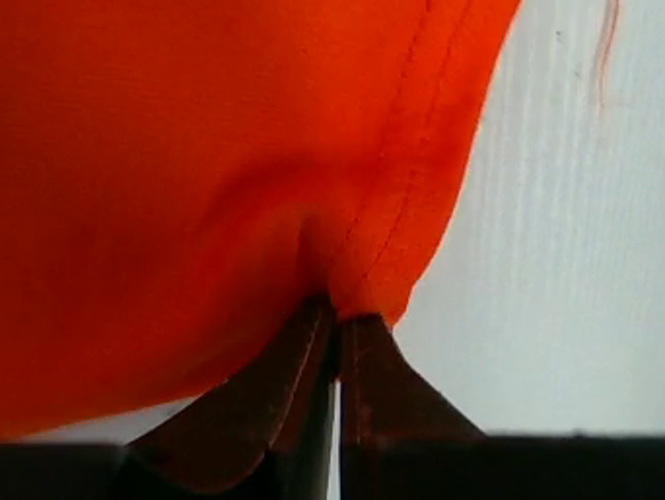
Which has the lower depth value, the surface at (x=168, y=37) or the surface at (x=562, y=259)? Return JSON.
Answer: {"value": "surface at (x=168, y=37)"}
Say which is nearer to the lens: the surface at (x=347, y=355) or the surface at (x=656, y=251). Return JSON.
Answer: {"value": "surface at (x=347, y=355)"}
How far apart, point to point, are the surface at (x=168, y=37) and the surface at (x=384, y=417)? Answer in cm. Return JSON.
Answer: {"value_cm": 6.7}
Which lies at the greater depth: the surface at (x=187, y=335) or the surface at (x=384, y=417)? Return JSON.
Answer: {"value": "surface at (x=187, y=335)"}
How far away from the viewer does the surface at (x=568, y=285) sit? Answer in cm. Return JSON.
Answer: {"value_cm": 18.6}
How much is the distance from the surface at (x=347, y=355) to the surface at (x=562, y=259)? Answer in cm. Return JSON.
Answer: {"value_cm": 8.3}
